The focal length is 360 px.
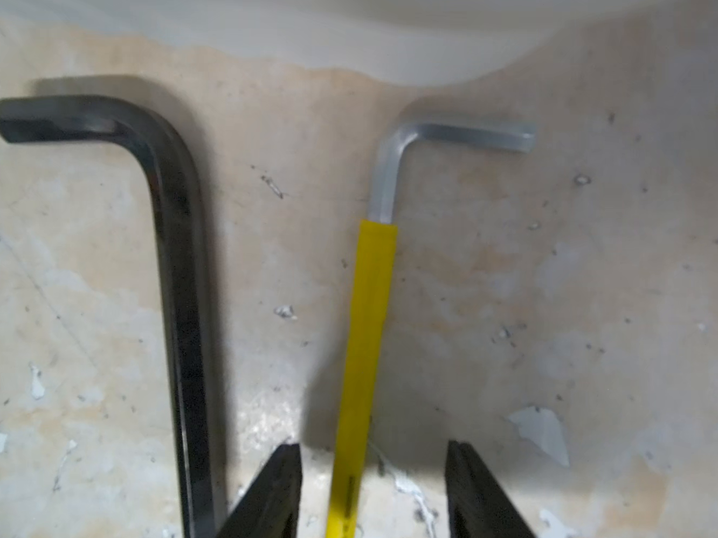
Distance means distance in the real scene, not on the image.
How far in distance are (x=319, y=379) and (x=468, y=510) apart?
0.044m

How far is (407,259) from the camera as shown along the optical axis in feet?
0.302

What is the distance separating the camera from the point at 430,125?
0.281 feet

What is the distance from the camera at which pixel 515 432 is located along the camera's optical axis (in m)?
0.098

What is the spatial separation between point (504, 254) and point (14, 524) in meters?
0.164

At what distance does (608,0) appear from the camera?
0.261 feet

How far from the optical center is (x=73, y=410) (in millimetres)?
105

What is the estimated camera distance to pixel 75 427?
0.106m

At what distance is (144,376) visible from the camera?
0.102 metres

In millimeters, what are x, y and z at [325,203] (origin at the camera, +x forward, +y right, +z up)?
(91, -8, 16)

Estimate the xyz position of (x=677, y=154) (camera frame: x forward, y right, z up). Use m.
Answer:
(0.084, 0.074, 0.025)

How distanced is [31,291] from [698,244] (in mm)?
172

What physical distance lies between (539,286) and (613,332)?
2.2 cm

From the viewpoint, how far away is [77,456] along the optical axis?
0.354ft

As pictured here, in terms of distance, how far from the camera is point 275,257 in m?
0.094

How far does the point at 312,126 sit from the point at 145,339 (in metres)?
0.070

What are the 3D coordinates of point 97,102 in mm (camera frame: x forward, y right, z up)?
(84, -61, 36)

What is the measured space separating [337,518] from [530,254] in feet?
0.274
